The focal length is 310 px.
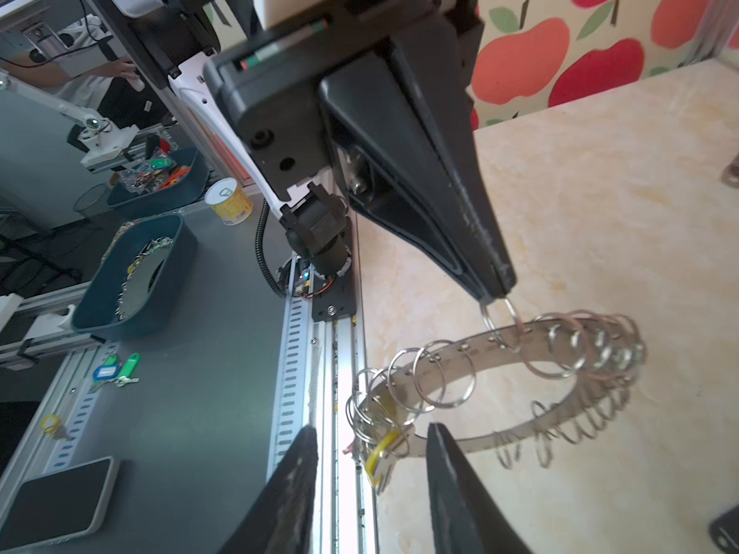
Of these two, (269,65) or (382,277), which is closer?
(269,65)

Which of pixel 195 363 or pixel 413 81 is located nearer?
pixel 413 81

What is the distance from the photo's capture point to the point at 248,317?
0.53m

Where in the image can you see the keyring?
[451,365]

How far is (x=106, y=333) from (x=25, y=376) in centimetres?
24.8

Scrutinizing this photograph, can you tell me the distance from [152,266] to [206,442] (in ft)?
1.27

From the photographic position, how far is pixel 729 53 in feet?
1.85

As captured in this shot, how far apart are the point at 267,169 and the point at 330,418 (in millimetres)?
357

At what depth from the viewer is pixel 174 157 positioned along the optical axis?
833 mm

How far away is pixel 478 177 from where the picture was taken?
0.299 feet

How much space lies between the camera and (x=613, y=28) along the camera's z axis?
0.57m

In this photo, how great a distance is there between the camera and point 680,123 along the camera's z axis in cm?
50.4

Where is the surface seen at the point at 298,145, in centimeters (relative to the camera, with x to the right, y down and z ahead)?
(-2.6, -4.5, 11.0)

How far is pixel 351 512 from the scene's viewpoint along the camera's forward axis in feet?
1.14

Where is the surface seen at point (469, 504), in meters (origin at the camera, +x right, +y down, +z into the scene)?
(0.021, 0.043, 0.065)

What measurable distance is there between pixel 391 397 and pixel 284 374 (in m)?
0.37

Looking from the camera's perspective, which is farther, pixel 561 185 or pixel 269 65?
pixel 561 185

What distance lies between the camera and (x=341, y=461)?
1.238 ft
